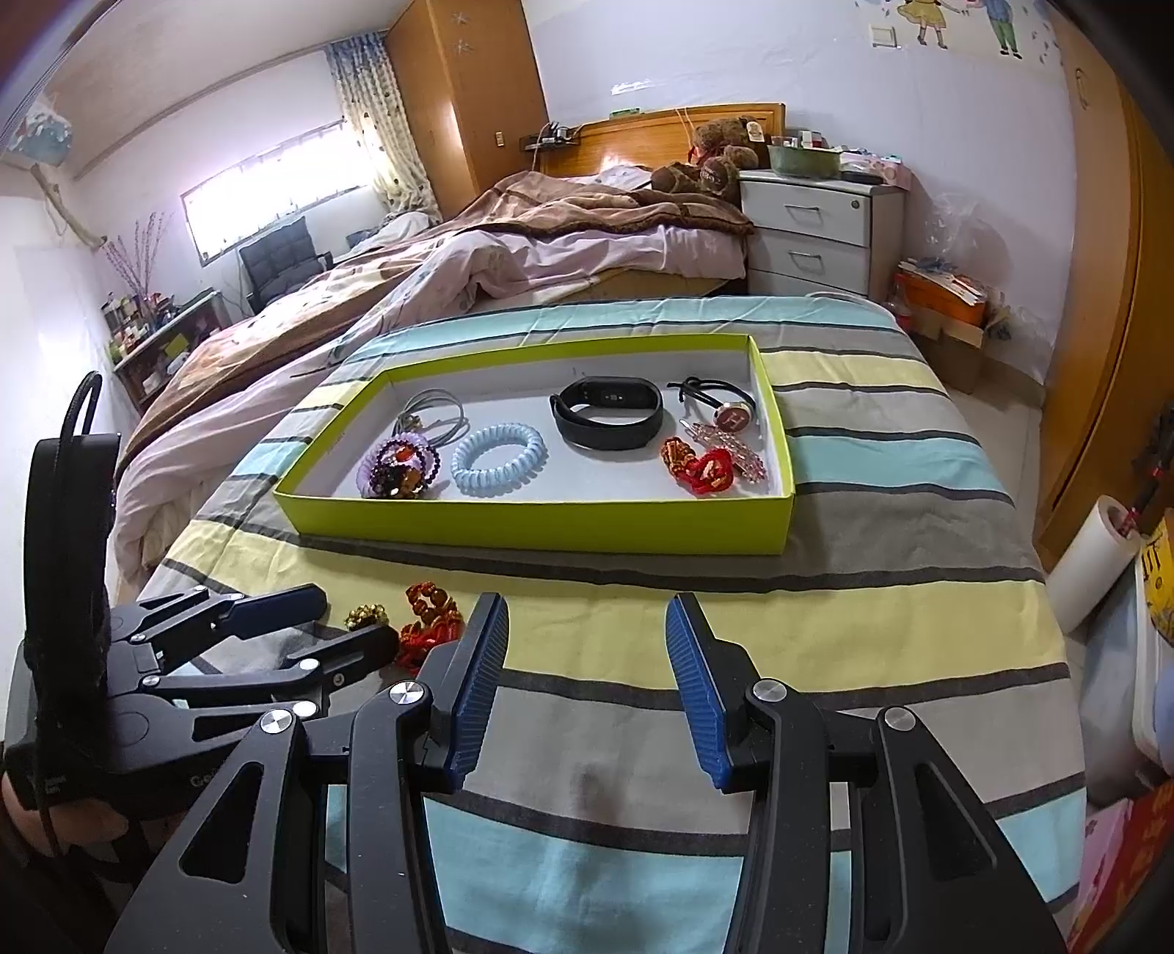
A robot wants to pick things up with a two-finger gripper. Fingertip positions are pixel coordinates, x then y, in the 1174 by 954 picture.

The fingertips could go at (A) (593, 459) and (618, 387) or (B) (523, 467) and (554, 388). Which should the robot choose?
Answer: A

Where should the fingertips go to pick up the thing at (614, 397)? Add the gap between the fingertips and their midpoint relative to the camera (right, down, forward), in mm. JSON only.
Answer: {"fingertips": [[564, 463], [677, 392]], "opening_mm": 88, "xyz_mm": [24, -39, 255]}

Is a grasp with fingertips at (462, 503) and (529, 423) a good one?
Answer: Yes

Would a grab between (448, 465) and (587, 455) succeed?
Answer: No

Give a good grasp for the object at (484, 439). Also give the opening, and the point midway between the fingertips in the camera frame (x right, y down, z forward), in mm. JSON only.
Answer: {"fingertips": [[473, 510], [517, 419]], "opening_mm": 80, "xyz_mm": [-49, -19, 257]}

